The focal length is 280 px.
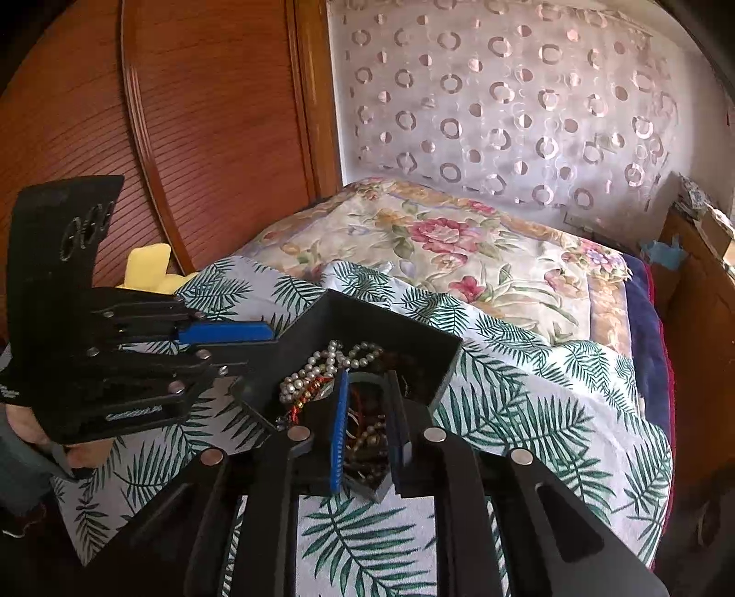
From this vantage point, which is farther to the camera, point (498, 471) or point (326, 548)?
point (326, 548)

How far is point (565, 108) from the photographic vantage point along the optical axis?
100.3cm

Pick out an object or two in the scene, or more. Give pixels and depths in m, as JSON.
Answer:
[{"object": "yellow cloth", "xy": [147, 271], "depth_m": 0.497}, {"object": "wooden wardrobe", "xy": [183, 137], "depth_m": 0.627}]

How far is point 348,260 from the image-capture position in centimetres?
86.2

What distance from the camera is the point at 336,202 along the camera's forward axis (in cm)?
114.4

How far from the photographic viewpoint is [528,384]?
0.221 meters

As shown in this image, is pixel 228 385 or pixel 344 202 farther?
pixel 344 202

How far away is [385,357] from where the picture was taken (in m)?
0.237

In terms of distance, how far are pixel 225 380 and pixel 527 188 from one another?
1.907 meters

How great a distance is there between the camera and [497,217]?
41.68 inches

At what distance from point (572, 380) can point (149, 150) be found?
123.8 centimetres

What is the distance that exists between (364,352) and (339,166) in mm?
2210

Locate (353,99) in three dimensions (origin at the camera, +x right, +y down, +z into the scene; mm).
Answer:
(-98, -1549, 1667)

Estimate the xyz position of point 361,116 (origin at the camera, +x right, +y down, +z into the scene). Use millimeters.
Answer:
(-37, -1425, 1740)

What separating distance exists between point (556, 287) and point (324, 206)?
0.930 m

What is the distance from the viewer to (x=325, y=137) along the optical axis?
179.9 cm

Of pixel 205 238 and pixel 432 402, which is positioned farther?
pixel 205 238

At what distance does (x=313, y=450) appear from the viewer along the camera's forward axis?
7.6 centimetres
